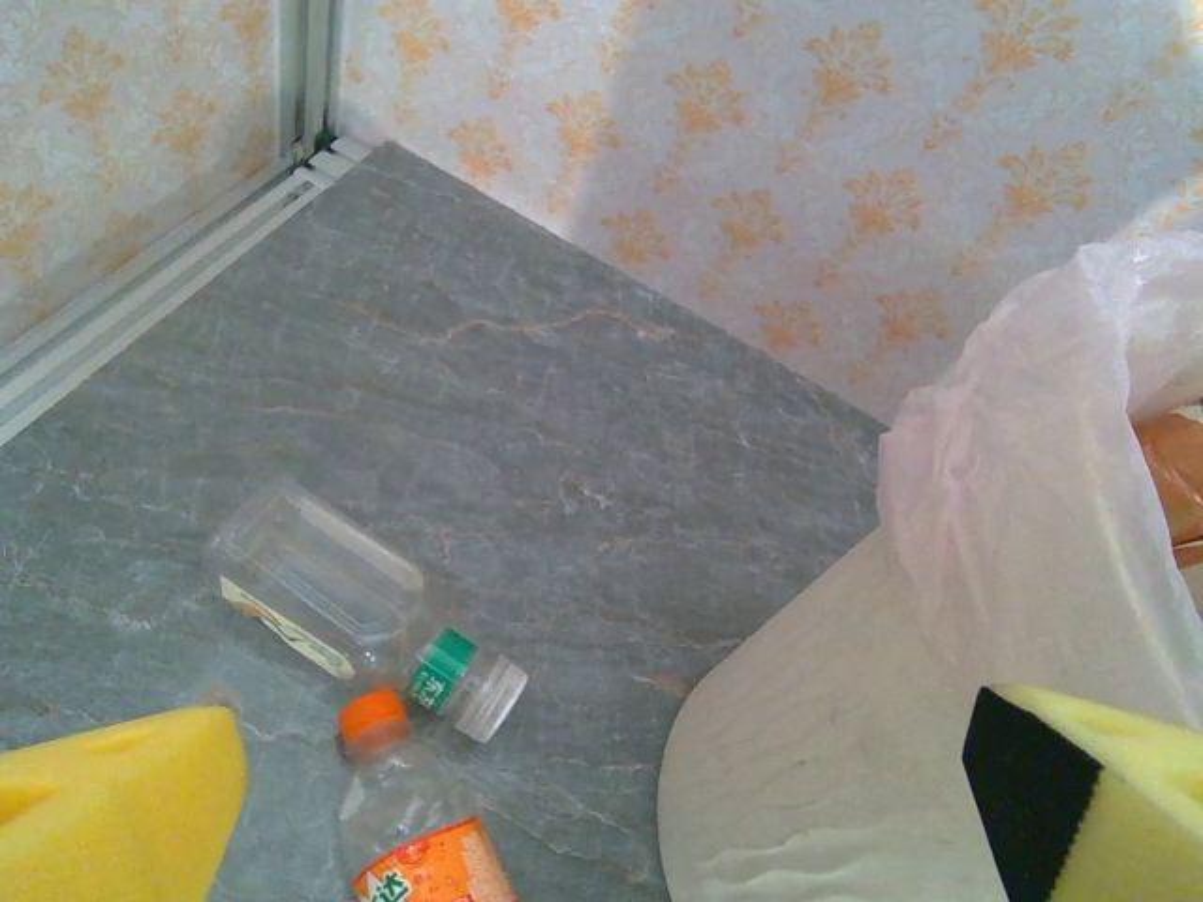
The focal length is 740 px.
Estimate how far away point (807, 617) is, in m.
0.307
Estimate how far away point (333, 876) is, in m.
0.330
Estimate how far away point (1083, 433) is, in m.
0.169
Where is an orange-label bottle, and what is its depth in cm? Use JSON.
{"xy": [448, 865], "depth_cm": 30.1}
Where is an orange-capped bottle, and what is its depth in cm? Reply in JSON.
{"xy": [416, 837], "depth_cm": 30.6}
